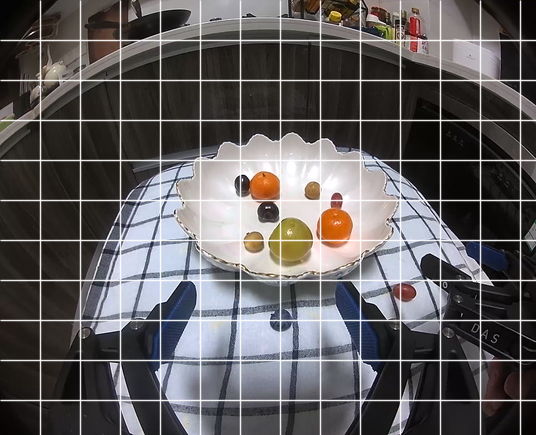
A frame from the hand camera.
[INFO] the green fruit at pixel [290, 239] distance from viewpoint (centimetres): 20.9
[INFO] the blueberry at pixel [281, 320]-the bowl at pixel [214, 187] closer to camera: blueberry
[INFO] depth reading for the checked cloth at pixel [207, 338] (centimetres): 18.0
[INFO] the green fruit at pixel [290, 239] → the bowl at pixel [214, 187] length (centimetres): 15.8
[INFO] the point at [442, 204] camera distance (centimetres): 48.9
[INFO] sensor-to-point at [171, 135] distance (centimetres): 53.3
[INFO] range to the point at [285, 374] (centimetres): 15.2
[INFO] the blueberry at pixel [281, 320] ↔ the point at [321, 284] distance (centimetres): 6.8
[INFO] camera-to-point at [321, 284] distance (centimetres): 22.2
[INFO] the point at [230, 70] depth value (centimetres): 42.5
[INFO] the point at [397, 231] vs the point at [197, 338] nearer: point at [197, 338]
